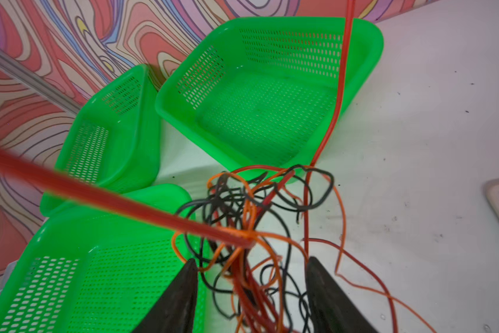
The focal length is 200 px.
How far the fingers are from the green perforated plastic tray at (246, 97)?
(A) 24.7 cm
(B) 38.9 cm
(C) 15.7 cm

B

